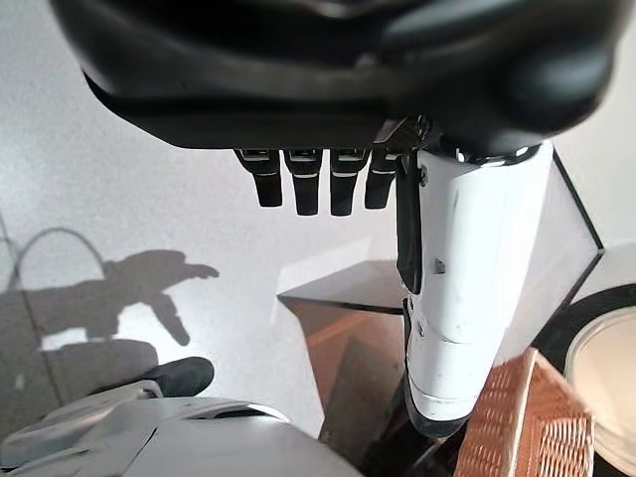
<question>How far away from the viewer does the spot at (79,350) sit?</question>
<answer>about 47.3 cm</answer>
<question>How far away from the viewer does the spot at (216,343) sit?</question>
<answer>about 56.7 cm</answer>
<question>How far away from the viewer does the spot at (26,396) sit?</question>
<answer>about 43.6 cm</answer>
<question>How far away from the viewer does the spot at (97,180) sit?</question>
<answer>about 53.8 cm</answer>
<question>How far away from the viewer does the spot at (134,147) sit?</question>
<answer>about 58.3 cm</answer>
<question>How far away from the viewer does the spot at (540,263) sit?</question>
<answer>about 119.9 cm</answer>
